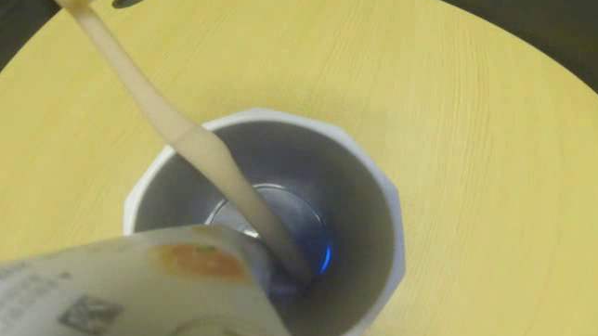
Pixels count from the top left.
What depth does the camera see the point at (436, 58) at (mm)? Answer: Approximately 246mm.
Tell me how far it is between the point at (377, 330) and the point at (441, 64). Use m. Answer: Approximately 0.255m.
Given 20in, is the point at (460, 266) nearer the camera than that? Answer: Yep
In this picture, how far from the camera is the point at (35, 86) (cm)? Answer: Approximately 22.0cm.
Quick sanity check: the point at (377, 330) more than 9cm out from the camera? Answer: Yep
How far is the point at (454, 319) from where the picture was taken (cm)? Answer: Looks like 16.1cm.
